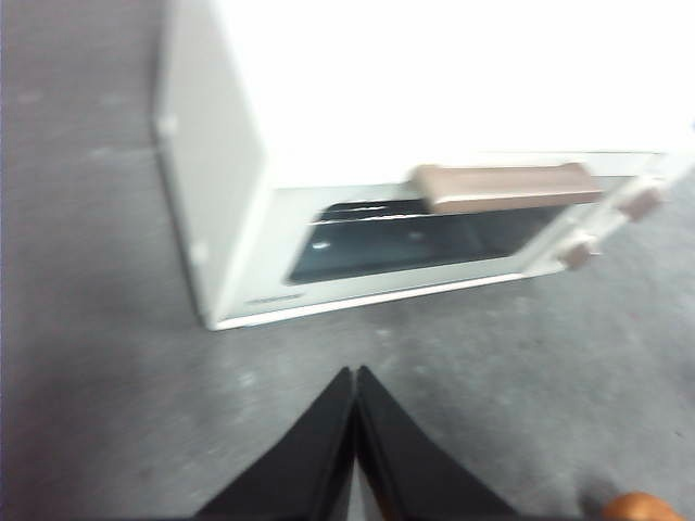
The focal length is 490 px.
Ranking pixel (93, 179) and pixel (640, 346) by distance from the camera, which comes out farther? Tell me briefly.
Pixel (640, 346) is the more distant one.
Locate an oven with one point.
(327, 163)
